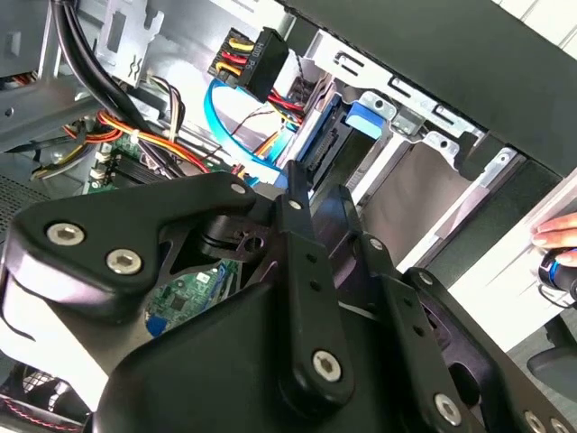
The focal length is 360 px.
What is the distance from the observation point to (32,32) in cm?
25.3

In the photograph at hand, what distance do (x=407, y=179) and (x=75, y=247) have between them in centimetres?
26.5

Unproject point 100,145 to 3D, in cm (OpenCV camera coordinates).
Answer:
(-17.8, -6.6, 33.8)

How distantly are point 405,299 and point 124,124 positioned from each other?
21.5 cm

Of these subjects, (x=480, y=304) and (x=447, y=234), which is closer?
(x=447, y=234)

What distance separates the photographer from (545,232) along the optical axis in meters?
0.348

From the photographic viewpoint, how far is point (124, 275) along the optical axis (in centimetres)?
6.6

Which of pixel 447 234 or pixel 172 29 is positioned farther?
pixel 172 29

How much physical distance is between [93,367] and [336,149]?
141 millimetres

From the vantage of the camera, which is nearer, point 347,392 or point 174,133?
point 347,392

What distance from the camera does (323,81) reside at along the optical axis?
0.240 metres

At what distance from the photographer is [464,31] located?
0.128 meters

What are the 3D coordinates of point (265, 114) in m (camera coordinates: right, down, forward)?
(-0.020, -0.091, 0.323)

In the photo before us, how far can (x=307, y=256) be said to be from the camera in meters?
0.093

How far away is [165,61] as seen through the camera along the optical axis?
0.311 m

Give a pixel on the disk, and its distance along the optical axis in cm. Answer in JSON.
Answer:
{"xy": [324, 150], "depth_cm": 17.8}

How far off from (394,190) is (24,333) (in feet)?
0.912

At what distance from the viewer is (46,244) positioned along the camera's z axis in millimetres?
64
